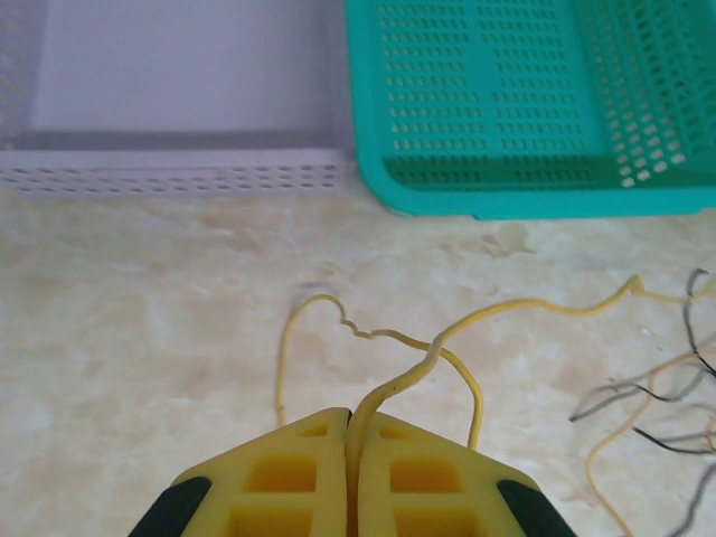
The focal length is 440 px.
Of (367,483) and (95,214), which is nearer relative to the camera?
(367,483)

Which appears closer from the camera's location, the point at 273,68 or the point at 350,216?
the point at 350,216

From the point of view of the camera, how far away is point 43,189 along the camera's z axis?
30.2 cm

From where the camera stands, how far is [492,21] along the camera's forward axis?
398 millimetres

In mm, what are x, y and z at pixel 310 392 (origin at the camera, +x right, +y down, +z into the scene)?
(-28, 83, 306)

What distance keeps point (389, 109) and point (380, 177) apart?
153mm

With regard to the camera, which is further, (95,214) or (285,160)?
(95,214)

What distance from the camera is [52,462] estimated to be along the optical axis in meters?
0.279

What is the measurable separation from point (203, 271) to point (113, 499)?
158 mm

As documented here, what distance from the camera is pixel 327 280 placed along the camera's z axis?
327 millimetres

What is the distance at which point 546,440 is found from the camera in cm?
31.5

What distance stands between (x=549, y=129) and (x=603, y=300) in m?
0.151

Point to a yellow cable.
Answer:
[405,339]

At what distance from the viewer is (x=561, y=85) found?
0.388 m

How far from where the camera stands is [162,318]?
12.14 inches

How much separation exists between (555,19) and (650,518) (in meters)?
0.422

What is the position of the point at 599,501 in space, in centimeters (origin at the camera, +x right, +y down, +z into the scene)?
(17.6, 16.2, 30.7)

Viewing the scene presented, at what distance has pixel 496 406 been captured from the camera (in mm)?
317
